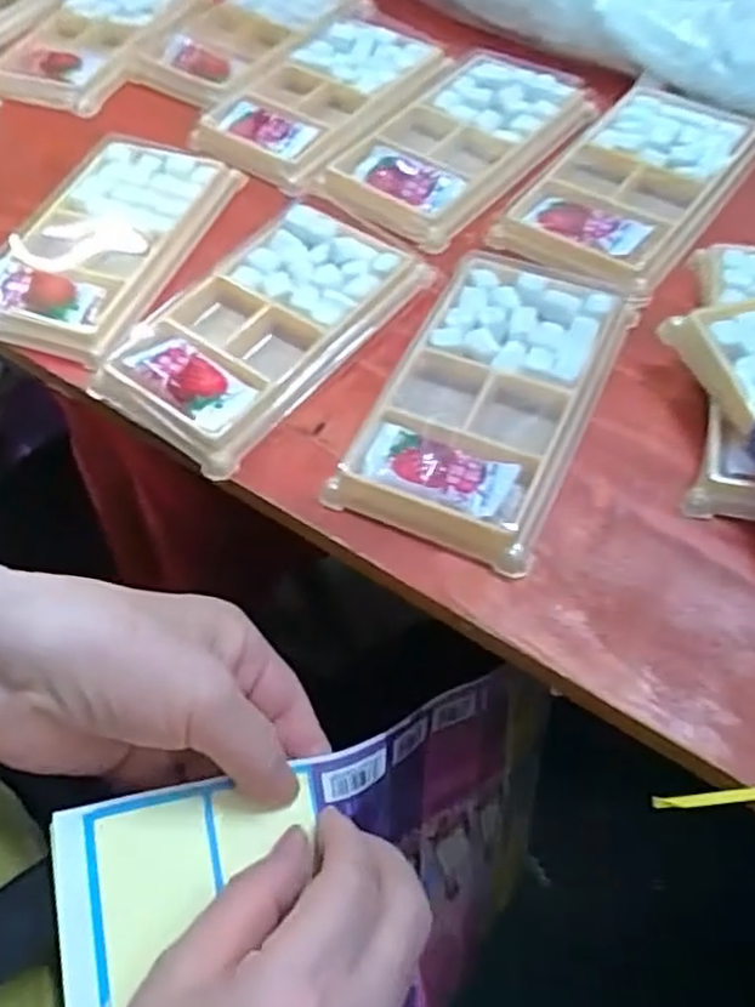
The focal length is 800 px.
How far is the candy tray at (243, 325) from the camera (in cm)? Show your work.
Edge pixels: (151, 431), (361, 231)
Actual size ≈ 12.4 cm
Apparent size = √((361 − 151)² + (431 − 231)²) = 290 px
Depth = focal length × actual size / apparent size = 800 × 12.4 / 290 = 34.2 cm
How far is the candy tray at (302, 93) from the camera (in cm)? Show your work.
Edge pixels: (191, 144), (442, 51)
Actual size ≈ 14.6 cm
Apparent size = √((442 − 191)² + (144 − 51)²) = 268 px
Depth = focal length × actual size / apparent size = 800 × 14.6 / 268 = 43.6 cm
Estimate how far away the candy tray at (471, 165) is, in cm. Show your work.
Edge pixels: (369, 225), (546, 68)
Actual size ≈ 11.9 cm
Apparent size = √((546 − 369)² + (225 − 68)²) = 237 px
Depth = focal length × actual size / apparent size = 800 × 11.9 / 237 = 40.2 cm
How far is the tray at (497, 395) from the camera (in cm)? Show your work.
Edge pixels: (538, 267), (420, 538)
Actual size ≈ 11.6 cm
Apparent size = √((538 − 420)² + (538 − 267)²) = 296 px
Depth = focal length × actual size / apparent size = 800 × 11.6 / 296 = 31.4 cm
